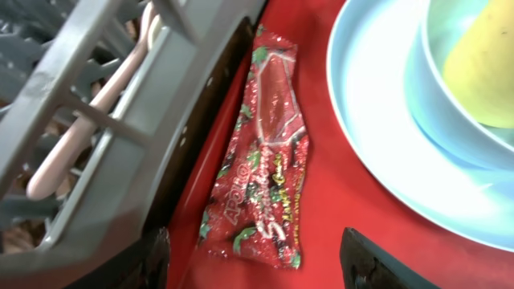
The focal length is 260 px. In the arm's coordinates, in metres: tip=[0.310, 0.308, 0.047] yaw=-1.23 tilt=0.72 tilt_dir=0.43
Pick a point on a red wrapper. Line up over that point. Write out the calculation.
Red wrapper: at (249, 228)
Spot straight below the gripper: (261, 233)
Gap right in the picture ~ -0.006 m
Gap up in the picture ~ 0.003 m
Picture right, in the arm's axes = (cos(yaw), sin(yaw)) = (cos(-1.23), sin(-1.23)) = (0.334, -0.942)
Picture up, in the arm's axes = (-sin(yaw), cos(yaw)) = (0.942, 0.334)
Move = gap right * picture right + gap up * picture up = -0.006 * (0.334, -0.942) + 0.003 * (0.942, 0.334) = (0.001, 0.007) m
New position = tip + move = (0.310, 0.308) + (0.001, 0.007) = (0.311, 0.315) m
Length of the move = sqrt(0.001**2 + 0.007**2) = 0.007 m
Already lined up (within 0.02 m)? 0.007 < 0.02, so yes
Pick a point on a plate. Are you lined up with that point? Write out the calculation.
Plate: at (458, 193)
Spot straight below the gripper: (261, 233)
Gap right in the picture ~ 0.107 m
Gap up in the picture ~ 0.021 m
Picture right, in the arm's axes = (cos(yaw), sin(yaw)) = (cos(-1.23), sin(-1.23)) = (0.334, -0.942)
Picture up, in the arm's axes = (-sin(yaw), cos(yaw)) = (0.942, 0.334)
Move = gap right * picture right + gap up * picture up = 0.107 * (0.334, -0.942) + 0.021 * (0.942, 0.334) = (0.056, -0.094) m
New position = tip + move = (0.310, 0.308) + (0.056, -0.094) = (0.366, 0.214) m
Length of the move = sqrt(0.056**2 + (-0.094)**2) = 0.109 m
Lined up (within 0.02 m)? 0.109 >= 0.02, so no
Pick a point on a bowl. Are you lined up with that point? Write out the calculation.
Bowl: at (479, 144)
Spot straight below the gripper: (261, 233)
Gap right in the picture ~ 0.110 m
Gap up in the picture ~ 0.044 m
Picture right, in the arm's axes = (cos(yaw), sin(yaw)) = (cos(-1.23), sin(-1.23)) = (0.334, -0.942)
Picture up, in the arm's axes = (-sin(yaw), cos(yaw)) = (0.942, 0.334)
Move = gap right * picture right + gap up * picture up = 0.110 * (0.334, -0.942) + 0.044 * (0.942, 0.334) = (0.078, -0.089) m
New position = tip + move = (0.310, 0.308) + (0.078, -0.089) = (0.388, 0.219) m
Length of the move = sqrt(0.078**2 + (-0.089)**2) = 0.118 m
Lined up (within 0.02 m)? 0.118 >= 0.02, so no
